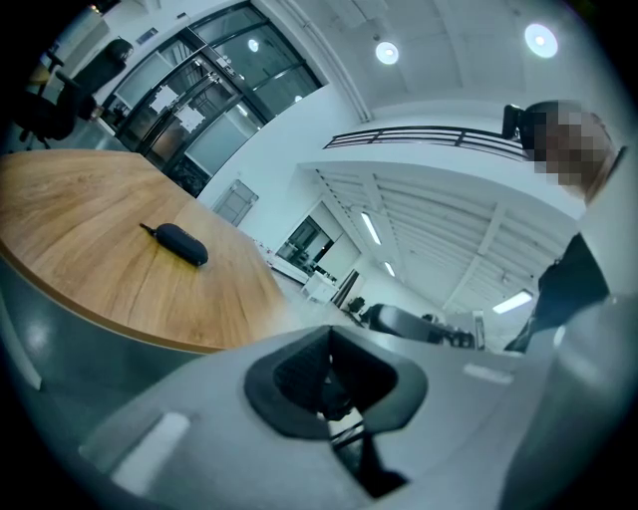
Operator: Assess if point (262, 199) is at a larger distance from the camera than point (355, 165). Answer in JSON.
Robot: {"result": true}
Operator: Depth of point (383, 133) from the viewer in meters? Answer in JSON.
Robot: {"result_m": 2.12}
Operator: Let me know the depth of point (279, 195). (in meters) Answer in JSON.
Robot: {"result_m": 3.14}
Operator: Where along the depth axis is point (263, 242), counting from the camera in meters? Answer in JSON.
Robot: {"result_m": 3.42}
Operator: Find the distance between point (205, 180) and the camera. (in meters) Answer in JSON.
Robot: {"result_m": 2.41}
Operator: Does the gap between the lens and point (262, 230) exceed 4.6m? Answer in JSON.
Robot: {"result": false}
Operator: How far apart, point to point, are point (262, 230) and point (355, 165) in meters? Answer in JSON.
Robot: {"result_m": 2.43}
